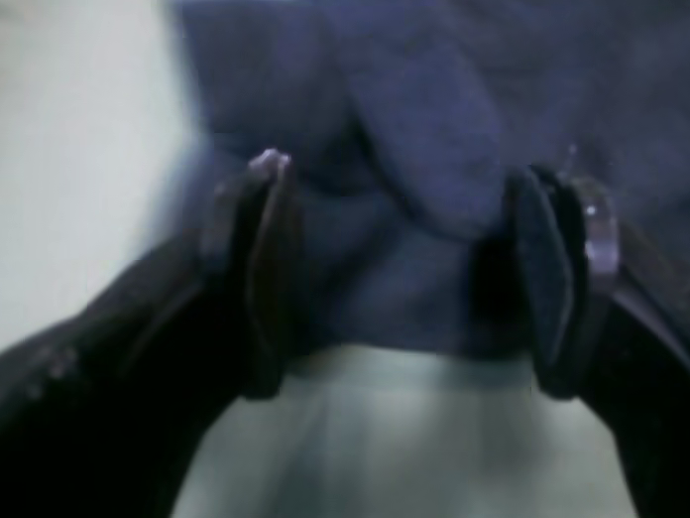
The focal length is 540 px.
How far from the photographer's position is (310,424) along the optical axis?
172 mm

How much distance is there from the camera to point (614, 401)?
0.08 metres

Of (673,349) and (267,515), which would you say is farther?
(267,515)

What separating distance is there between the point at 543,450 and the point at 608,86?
114mm

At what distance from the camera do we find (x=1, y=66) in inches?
7.32

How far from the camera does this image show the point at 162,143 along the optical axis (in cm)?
18.0

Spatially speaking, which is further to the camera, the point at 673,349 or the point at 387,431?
the point at 387,431

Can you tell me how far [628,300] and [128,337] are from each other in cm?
6.5

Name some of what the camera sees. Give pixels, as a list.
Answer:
- shirt (423, 138)

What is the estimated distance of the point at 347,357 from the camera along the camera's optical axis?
0.17 metres

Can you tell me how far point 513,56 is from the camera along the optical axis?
15.3 cm

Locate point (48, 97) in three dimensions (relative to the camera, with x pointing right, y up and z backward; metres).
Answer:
(-0.094, 0.052, -0.184)

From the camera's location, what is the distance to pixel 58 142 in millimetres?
183

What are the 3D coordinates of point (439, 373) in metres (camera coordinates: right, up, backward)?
(0.030, -0.036, -0.169)

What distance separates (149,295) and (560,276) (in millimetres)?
58

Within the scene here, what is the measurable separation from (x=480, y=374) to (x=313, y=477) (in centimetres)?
6.1

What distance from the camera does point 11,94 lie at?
18.5 cm
